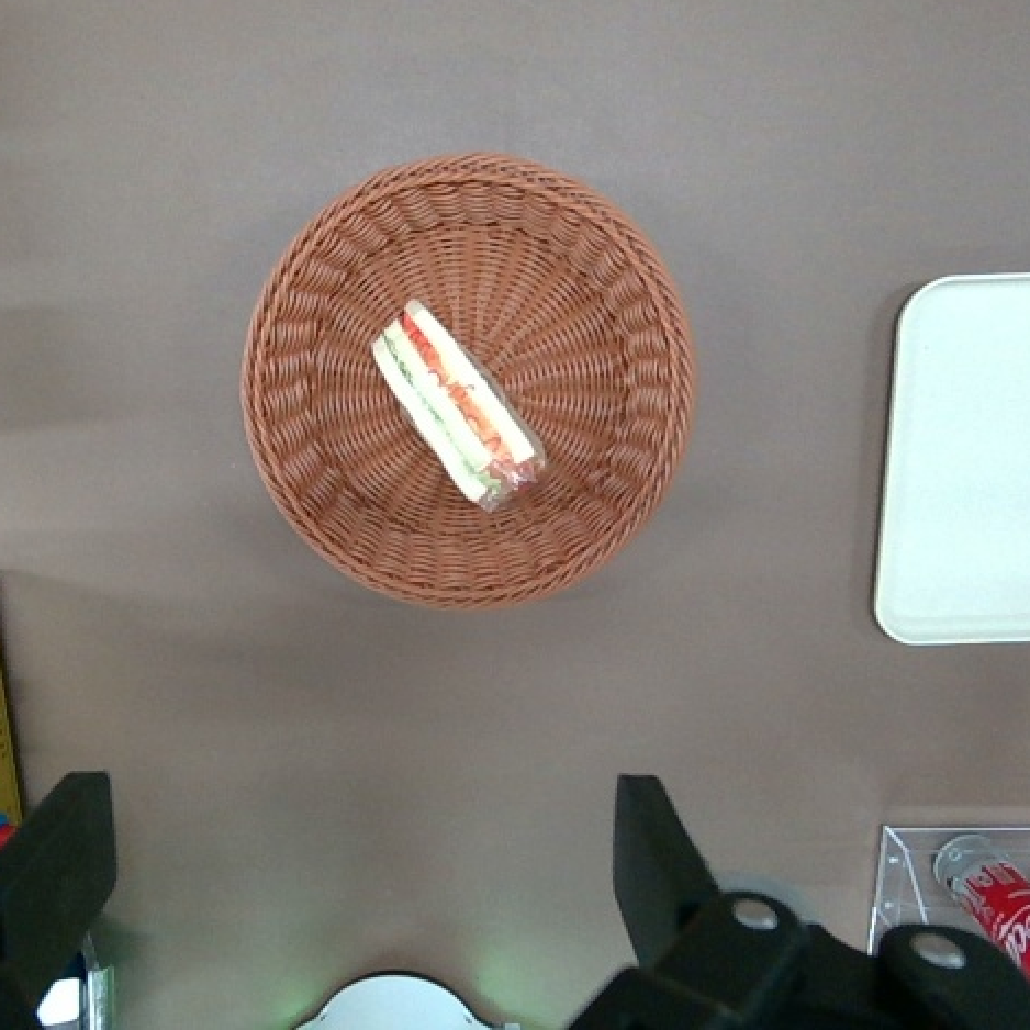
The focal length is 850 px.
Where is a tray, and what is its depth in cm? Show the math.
Location: (1006, 501)
Opposite edges: (1002, 275), (1002, 640)
Apparent size = 640 - 275 = 365 px
Real size: about 26.5 cm
Distance = focal length * real size / apparent size = 850 * 26.5 / 365 = 61.7 cm
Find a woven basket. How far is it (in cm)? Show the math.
Location: (532, 271)
Opposite edges: (314, 547), (622, 216)
Apparent size = sqrt((622 - 314)^2 + (547 - 216)^2) = 452 px
Real size: about 29.2 cm
Distance = focal length * real size / apparent size = 850 * 29.2 / 452 = 54.9 cm
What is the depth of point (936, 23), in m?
0.54
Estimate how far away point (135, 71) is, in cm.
56.4
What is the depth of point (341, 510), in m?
0.61
